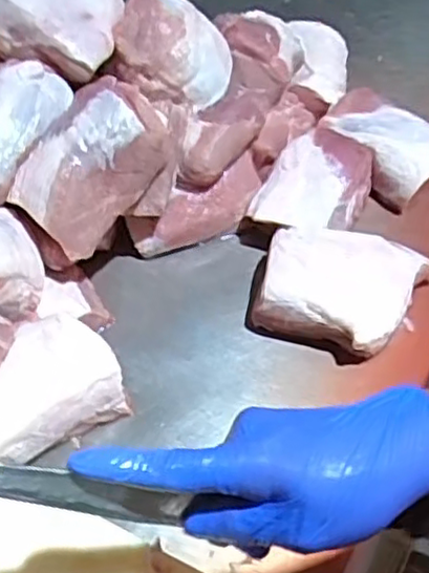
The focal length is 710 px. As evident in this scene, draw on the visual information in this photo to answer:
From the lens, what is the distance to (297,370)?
751mm

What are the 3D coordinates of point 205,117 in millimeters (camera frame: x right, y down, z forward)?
(-11, -193, 836)

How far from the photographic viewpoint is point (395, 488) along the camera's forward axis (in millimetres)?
342

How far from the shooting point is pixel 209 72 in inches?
32.92

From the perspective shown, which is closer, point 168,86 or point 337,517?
point 337,517

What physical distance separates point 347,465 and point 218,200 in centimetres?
54.9

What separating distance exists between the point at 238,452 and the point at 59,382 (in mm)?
361

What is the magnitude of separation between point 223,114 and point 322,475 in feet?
1.870

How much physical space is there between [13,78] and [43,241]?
17.2cm

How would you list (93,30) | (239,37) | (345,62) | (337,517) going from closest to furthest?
1. (337,517)
2. (93,30)
3. (239,37)
4. (345,62)

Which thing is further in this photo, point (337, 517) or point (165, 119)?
point (165, 119)

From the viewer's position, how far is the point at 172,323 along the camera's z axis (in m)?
0.793

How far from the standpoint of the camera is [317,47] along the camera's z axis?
1.018 m

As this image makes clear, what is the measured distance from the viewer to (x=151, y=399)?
72.4cm

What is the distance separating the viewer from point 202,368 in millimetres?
751

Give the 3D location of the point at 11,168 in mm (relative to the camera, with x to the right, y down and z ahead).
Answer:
(-208, -120, 730)

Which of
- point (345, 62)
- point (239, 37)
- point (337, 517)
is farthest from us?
point (345, 62)

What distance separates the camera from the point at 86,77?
2.527 feet

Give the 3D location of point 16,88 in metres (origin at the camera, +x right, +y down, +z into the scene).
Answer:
(-0.205, -0.203, 0.743)

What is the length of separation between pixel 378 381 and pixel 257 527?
419mm

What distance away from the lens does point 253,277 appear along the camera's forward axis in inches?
32.73

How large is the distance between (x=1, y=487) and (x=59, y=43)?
0.547 metres
